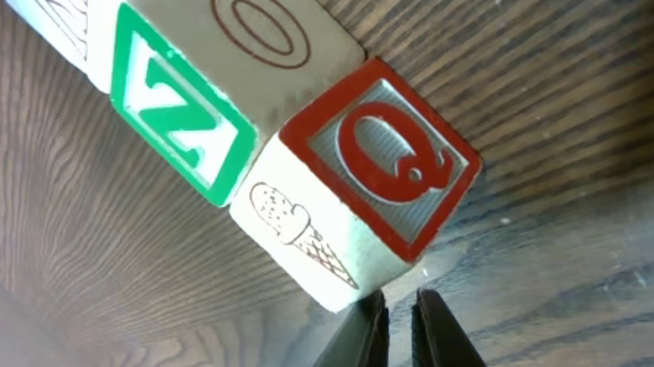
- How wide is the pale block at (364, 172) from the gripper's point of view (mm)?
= 41
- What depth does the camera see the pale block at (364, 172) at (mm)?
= 77
